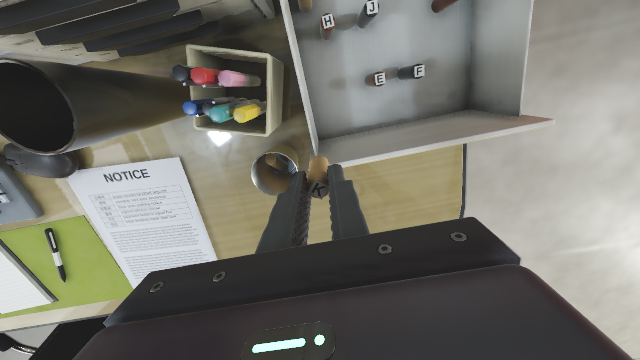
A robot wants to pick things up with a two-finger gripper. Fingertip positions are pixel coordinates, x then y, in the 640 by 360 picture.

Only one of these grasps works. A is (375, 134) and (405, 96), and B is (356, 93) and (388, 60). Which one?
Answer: B

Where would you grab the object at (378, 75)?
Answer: [[373, 94], [374, 63]]

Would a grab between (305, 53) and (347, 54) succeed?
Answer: No

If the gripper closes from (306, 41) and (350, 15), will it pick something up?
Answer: Yes

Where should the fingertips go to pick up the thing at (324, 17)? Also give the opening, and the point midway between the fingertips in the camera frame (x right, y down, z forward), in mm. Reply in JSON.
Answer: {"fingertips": [[312, 27], [342, 29]], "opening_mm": 39, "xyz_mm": [10, -193, 293]}

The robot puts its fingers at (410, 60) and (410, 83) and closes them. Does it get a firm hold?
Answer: Yes

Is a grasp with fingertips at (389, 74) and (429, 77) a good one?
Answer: Yes

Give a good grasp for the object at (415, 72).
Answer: [[409, 87], [410, 56]]

